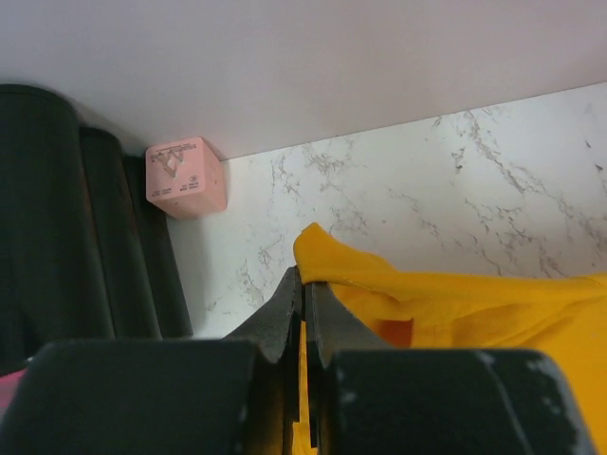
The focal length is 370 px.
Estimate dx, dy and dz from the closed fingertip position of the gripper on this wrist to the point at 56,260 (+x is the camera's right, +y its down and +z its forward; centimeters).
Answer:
(-15.5, 0.1, 7.9)

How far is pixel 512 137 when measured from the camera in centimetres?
38.1

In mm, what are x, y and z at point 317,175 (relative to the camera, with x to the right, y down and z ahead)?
(9, -57, 400)

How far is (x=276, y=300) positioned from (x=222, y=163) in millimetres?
337

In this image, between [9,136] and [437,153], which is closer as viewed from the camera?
[9,136]

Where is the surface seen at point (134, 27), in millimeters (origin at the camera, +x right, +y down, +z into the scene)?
(-111, -128, 233)

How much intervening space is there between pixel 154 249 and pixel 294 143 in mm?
182

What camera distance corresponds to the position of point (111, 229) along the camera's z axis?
0.950ft

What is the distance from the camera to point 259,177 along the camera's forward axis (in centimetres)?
40.9

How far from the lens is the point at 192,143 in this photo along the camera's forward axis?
1.191ft

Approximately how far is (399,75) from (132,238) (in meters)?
0.27

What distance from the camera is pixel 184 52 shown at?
0.26 metres

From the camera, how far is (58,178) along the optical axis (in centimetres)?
25.0

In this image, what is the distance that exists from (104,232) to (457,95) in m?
0.34

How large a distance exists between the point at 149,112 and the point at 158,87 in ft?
0.11

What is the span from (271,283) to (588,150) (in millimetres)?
345

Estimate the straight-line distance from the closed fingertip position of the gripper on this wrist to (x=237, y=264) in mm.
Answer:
251

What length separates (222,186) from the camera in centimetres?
40.1

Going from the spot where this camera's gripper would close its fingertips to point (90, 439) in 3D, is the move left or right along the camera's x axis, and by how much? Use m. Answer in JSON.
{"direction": "left", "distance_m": 0.016}

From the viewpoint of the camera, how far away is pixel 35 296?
0.21 metres

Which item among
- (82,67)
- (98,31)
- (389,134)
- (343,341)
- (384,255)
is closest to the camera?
(343,341)

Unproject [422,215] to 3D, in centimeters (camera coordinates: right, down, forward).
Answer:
(11.4, -1.3, 37.5)

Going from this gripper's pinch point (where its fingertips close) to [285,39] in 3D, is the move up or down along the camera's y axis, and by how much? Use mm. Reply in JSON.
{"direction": "up", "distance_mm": 153}

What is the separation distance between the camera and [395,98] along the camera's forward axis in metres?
0.35

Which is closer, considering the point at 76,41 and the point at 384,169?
the point at 76,41

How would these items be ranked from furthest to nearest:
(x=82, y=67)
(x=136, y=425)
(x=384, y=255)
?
(x=384, y=255) > (x=82, y=67) > (x=136, y=425)

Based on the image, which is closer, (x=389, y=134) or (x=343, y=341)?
(x=343, y=341)
